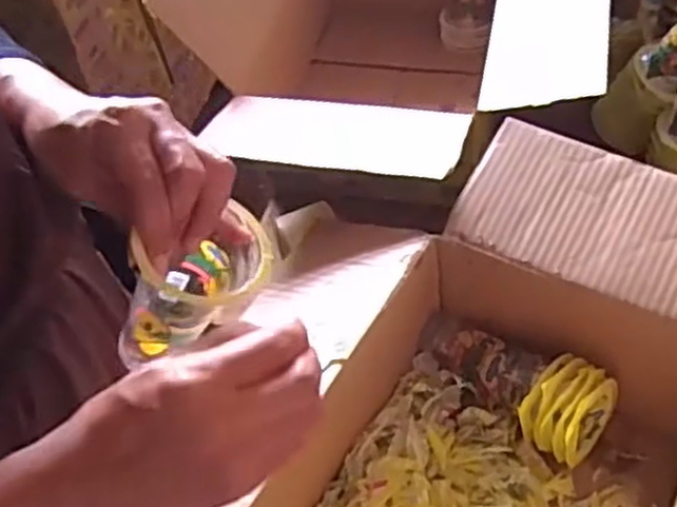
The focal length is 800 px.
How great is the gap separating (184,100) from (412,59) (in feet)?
2.888

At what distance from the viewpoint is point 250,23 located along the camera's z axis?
33.53 inches

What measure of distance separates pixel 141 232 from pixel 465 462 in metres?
0.328

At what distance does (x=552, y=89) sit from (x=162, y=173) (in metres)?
0.412

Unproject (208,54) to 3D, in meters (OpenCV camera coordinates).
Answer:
(-0.123, -0.194, 0.787)

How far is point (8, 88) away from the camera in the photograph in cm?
49.1

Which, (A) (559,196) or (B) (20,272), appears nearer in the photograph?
(B) (20,272)

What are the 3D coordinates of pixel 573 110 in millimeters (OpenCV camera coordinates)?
(261, -159, 852)

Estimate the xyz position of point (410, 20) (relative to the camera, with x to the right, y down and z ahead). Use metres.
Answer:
(0.094, -0.297, 0.998)

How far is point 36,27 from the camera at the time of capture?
137.0 cm

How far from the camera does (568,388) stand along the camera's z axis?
58.1cm

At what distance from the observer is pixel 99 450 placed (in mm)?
358

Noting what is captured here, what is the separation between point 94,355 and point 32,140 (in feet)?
0.458

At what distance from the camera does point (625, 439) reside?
0.630 meters

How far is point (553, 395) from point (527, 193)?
15.8cm

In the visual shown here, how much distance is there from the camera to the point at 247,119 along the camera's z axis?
0.718 m

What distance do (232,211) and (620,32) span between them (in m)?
0.564

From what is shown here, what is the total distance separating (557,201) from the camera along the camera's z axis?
610mm

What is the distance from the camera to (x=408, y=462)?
0.605 meters
